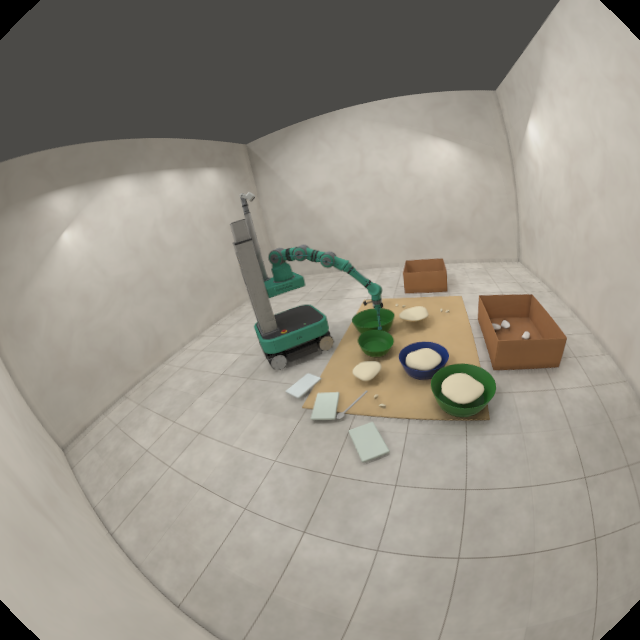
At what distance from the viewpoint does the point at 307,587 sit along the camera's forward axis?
0.54 m

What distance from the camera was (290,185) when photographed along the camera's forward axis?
145.78 inches

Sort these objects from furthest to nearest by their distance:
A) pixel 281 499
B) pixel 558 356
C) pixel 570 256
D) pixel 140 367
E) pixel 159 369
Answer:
pixel 159 369, pixel 140 367, pixel 570 256, pixel 558 356, pixel 281 499

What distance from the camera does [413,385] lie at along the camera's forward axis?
1407 millimetres

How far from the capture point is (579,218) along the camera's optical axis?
1.20 metres

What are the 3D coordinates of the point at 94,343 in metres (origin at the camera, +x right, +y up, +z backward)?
(-2.071, -0.216, -1.702)

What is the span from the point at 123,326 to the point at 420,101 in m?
4.51

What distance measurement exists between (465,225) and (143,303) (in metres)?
4.13

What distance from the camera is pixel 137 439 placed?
4.507ft

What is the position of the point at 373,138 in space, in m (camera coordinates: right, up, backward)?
(0.753, 2.555, -2.923)

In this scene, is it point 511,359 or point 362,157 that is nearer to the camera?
point 511,359

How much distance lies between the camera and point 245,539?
0.75 m

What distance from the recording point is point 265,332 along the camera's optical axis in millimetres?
1877

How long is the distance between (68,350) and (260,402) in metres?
1.82

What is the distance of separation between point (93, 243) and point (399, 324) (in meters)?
2.92

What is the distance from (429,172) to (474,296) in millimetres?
1889

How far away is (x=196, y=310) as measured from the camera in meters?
2.90

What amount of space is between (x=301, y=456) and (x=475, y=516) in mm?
849

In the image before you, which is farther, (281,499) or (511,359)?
(511,359)

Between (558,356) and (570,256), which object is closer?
(558,356)

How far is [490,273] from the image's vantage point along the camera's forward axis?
2.72 metres

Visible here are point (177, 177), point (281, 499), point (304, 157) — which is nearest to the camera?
point (281, 499)

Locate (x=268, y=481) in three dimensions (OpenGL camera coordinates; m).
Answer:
(-0.243, -0.763, -1.028)
